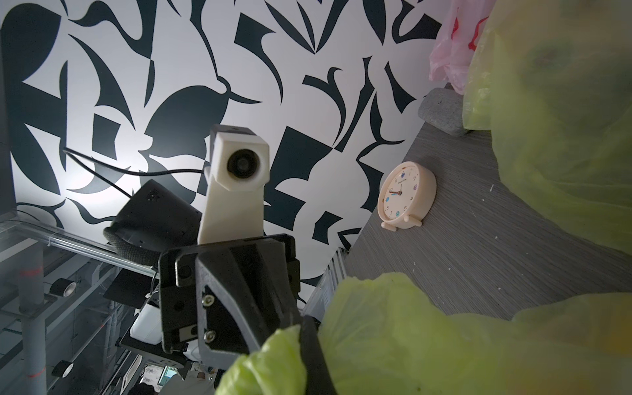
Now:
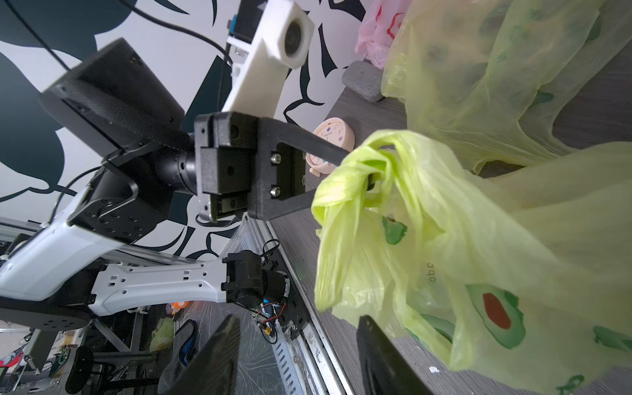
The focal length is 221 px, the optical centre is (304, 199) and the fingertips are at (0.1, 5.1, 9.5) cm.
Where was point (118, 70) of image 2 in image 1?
[136, 211]
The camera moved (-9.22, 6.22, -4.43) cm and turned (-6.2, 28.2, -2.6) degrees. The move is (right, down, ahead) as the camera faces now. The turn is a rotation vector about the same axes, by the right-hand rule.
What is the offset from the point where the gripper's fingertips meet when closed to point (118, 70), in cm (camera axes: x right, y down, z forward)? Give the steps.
In image 1: (136, 211)
Lens distortion: small
With the camera's turn undone = (136, 211) rotated by (6.2, -28.2, 2.6) degrees = (-181, 168)
Disparity in x = -181 - 118 = -299 px
Pixels from centre = -181 - 304 = -485 px
Depth = (focal length · move right - pixels from centre · move ahead) / disparity = (221 · (-9.22) - (-485) · (-4.43)) / (-299) = (-2037.62 - 2148.55) / (-299) = -4186.17 / (-299) = 14.0 cm
Right of the camera ≈ -11.8 cm
Down from the camera ≈ -7.6 cm
From the fingertips = (right, down, depth) - fingertips = (-11.8, -7.6, 14.0) - (0.1, 5.1, 9.5) = (-11.9, -12.7, 4.5) cm
Between the fingers? no
